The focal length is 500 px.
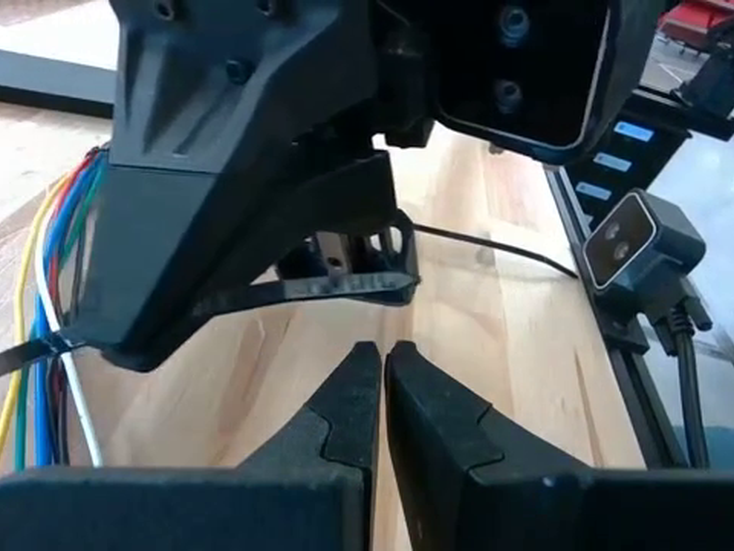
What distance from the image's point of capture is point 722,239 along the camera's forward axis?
8.443 ft

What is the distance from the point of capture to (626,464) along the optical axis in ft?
0.641

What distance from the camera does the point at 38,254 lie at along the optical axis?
185 mm

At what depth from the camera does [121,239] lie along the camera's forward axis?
0.089m

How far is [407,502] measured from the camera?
8.4 cm

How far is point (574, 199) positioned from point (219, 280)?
332 millimetres

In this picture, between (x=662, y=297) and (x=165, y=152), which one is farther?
(x=662, y=297)

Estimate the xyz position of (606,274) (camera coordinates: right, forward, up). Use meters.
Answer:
(0.123, 0.265, 0.000)

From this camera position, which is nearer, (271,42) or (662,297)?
(271,42)

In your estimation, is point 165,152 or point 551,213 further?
point 551,213

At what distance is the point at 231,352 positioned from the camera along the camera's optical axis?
0.179 m

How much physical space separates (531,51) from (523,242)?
7.59 inches

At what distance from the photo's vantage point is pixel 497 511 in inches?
1.97

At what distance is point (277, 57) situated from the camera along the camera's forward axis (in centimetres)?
9.6

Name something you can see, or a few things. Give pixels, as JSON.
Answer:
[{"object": "cables", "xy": [45, 328]}, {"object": "ziptie", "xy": [29, 355]}]

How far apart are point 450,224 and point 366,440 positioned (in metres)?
0.242

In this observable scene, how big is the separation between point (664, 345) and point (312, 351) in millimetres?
159

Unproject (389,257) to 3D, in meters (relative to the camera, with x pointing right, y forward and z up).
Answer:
(0.008, 0.184, 0.006)
